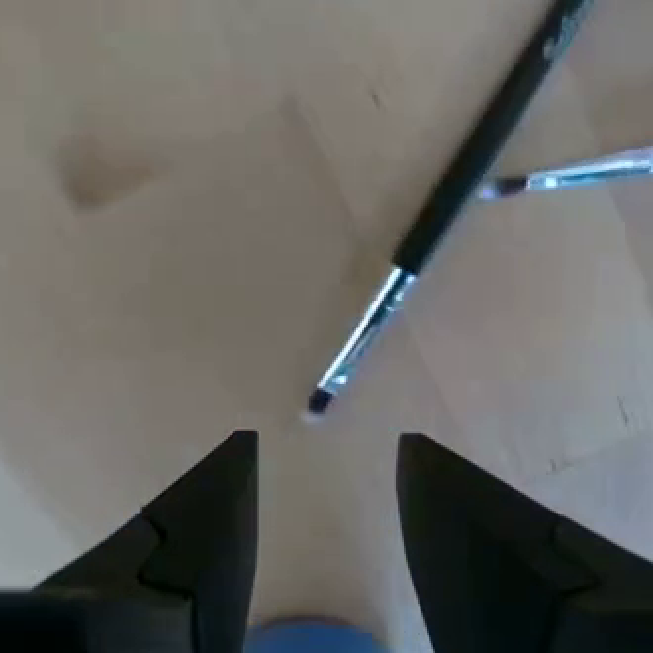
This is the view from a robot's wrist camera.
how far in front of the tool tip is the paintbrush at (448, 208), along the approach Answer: Only counting the approach direction, the paintbrush at (448, 208) is forward of the fingertip plane by 1.2in.
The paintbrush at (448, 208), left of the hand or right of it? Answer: Relative to the gripper, the paintbrush at (448, 208) is on the right.
